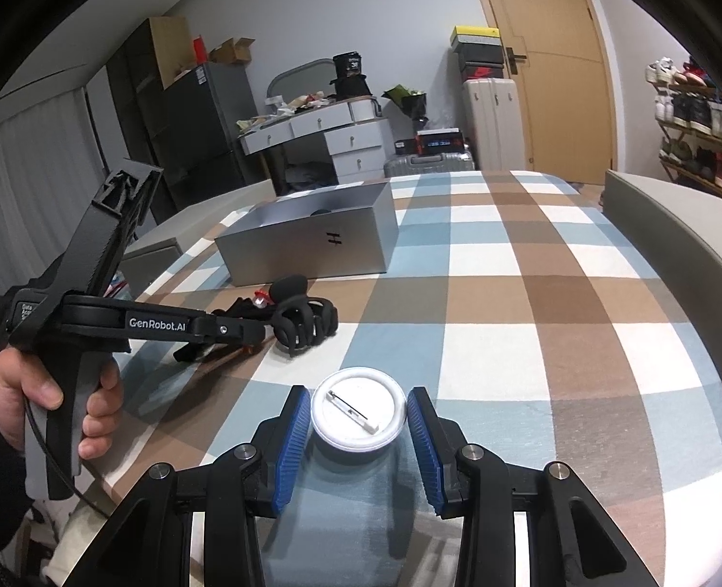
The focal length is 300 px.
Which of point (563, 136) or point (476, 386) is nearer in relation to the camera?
point (476, 386)

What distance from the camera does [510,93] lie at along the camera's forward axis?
1181 millimetres

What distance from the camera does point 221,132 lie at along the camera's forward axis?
172.1cm

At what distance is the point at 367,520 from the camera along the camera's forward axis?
0.102 meters

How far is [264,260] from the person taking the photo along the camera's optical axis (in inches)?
11.67

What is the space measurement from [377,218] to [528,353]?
0.529 feet

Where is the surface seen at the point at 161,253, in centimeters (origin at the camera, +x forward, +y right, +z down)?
(55.0, -44.2, -9.7)

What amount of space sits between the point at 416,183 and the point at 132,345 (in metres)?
0.529

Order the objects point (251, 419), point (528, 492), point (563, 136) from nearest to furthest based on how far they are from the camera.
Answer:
point (528, 492), point (251, 419), point (563, 136)

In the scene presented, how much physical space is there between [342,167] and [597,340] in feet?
6.016

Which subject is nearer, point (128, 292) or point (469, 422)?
point (469, 422)

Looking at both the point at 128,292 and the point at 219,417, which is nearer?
the point at 219,417

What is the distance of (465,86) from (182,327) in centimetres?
181.4

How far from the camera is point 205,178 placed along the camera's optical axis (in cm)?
199.4

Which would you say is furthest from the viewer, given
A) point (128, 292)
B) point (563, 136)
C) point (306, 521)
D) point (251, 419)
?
point (563, 136)

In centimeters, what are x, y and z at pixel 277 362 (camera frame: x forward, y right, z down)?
(20.4, -6.0, 4.9)

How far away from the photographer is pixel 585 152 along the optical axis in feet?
5.152

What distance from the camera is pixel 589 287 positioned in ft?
0.626

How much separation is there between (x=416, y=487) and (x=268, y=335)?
6.49 inches

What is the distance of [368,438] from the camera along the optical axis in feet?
0.362

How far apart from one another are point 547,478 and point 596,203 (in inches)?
78.78

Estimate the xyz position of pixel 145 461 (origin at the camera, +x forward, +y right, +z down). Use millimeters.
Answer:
(141, -150, 112)

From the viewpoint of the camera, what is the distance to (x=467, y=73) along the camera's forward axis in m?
1.305
